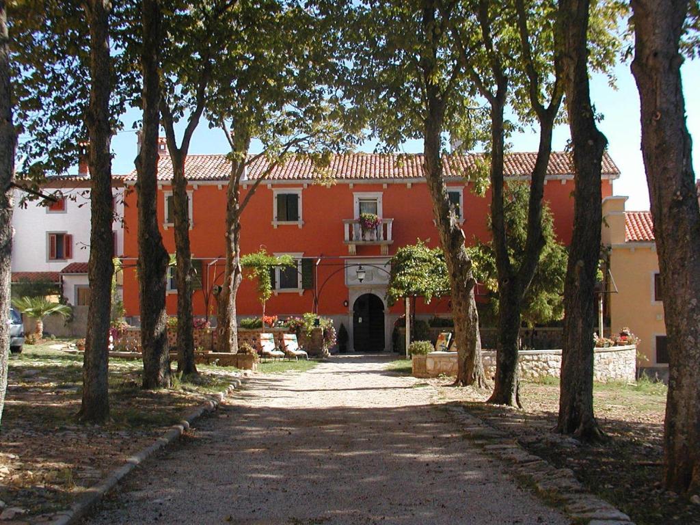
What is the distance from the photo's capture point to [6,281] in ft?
20.0

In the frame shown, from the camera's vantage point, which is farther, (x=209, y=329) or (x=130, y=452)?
(x=209, y=329)

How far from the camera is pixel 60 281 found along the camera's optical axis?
42875 mm

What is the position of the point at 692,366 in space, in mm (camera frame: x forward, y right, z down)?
(5465, 2571, 778)

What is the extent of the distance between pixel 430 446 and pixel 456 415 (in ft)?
8.18

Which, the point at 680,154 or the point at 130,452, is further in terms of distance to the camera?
the point at 130,452

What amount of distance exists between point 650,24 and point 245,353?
610 inches

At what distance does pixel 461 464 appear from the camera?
23.9ft

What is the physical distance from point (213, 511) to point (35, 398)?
663 cm

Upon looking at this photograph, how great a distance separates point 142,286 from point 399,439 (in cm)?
552

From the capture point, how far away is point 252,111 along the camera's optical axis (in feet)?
48.9

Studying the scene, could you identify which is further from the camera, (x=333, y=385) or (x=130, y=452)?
(x=333, y=385)

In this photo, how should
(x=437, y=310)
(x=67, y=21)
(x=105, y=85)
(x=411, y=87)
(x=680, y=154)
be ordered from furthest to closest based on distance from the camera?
1. (x=437, y=310)
2. (x=411, y=87)
3. (x=67, y=21)
4. (x=105, y=85)
5. (x=680, y=154)

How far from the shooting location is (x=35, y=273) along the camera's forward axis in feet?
146

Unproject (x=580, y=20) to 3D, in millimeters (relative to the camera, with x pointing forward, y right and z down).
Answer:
(8469, 2678, -2814)

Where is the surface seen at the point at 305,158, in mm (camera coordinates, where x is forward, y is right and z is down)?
(19297, -1170, -2766)

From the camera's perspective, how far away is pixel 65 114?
524 inches

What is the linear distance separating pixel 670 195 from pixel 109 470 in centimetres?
527

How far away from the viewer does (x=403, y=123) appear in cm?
1498

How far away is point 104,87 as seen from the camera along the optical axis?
8.98 metres

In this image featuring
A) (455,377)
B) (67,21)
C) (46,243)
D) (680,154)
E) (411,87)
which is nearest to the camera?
(680,154)

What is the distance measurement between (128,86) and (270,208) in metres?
20.6

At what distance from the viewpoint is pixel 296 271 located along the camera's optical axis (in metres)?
33.9
